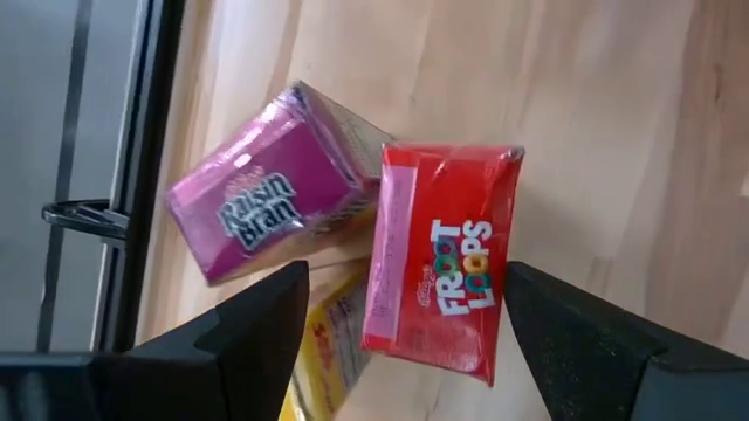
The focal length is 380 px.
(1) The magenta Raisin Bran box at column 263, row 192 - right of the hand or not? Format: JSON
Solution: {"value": false}
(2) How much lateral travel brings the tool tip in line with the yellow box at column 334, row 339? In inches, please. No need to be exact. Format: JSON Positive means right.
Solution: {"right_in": -1}
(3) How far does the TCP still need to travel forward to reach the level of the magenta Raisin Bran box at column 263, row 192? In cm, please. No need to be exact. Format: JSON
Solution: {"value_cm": 3}
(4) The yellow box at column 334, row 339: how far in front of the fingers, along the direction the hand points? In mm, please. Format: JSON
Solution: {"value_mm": 28}
